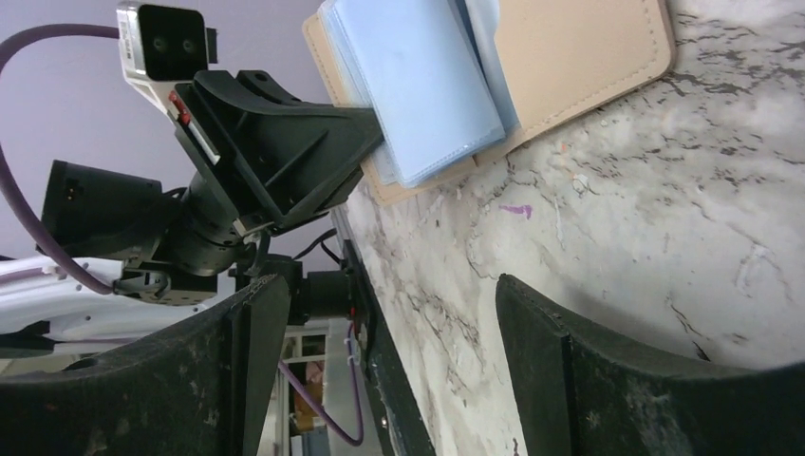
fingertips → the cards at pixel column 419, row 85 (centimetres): 8.4
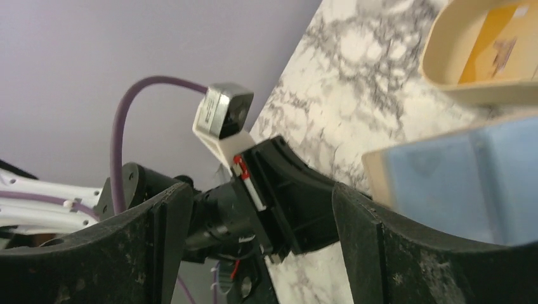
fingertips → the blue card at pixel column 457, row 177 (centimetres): 14.2
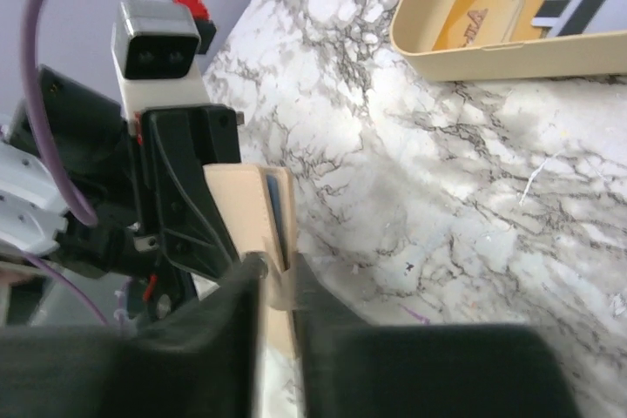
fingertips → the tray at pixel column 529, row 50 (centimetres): 19.5
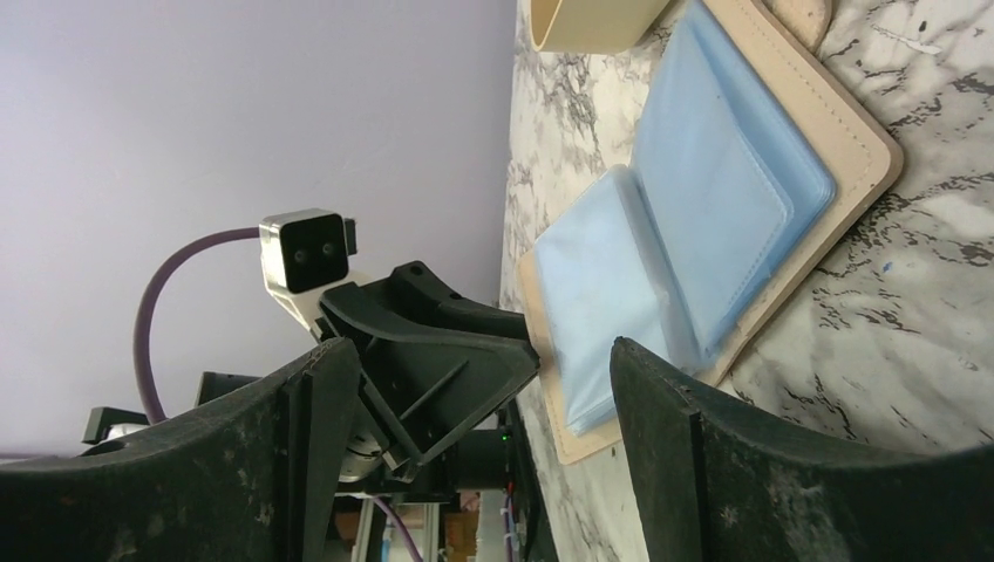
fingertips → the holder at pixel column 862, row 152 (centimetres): 10.2
